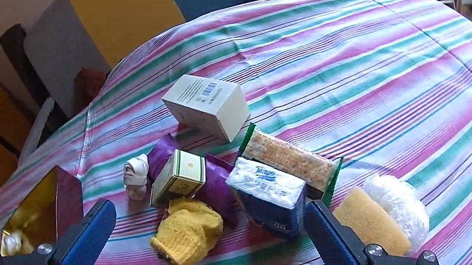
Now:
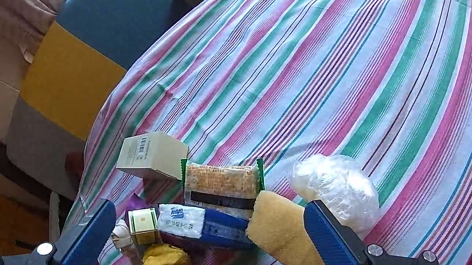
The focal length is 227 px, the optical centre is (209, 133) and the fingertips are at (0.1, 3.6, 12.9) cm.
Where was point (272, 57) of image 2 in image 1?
[361, 77]
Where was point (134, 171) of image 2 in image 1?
[183, 111]
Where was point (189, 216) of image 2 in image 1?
[283, 183]
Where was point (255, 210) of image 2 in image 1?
[345, 200]
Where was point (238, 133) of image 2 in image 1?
[311, 125]
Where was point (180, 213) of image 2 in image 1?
[270, 176]
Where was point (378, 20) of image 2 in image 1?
[454, 98]
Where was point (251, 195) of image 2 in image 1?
[321, 187]
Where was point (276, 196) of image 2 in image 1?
[366, 195]
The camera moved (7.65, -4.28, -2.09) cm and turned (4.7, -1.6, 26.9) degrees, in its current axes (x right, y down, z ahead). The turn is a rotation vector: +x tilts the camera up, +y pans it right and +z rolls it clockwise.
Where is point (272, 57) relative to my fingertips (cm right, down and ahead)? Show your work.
Same point in image 1: (361, 77)
Lens distortion: too large to triangulate
Estimated depth ≈ 26.5 cm
Right of the camera ≈ 7.9 cm
Down from the camera ≈ -9.5 cm
Offset = (right, down, depth) − fingertips = (7.9, -9.5, 26.5) − (0.1, 3.6, 12.9) = (7.8, -13.1, 13.6) cm
Between the fingers? no
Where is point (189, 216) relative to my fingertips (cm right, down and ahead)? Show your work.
Same point in image 1: (283, 183)
Lens distortion: small
Corrected for the turn = (283, 183) rotated by (-4.7, 1.6, -26.9) degrees = (310, 161)
Shift in x = 310 − 189 = 121 px
Pixels from centre = 310 − 209 = 101 px
Depth = (focal length × move right − pixels from centre × move ahead) ÷ shift = (227 × 7.65 − 101 × (-2.09)) ÷ 121 = (1736.55 − (-211.09)) ÷ 121 = 1947.64 ÷ 121 = 16.1 cm
Right of the camera ≈ -1.5 cm
Down from the camera ≈ 6.2 cm
Offset = (right, down, depth) − fingertips = (-1.5, 6.2, 16.1) − (0.1, 3.6, 12.9) = (-1.6, 2.6, 3.2) cm
Between the fingers? no
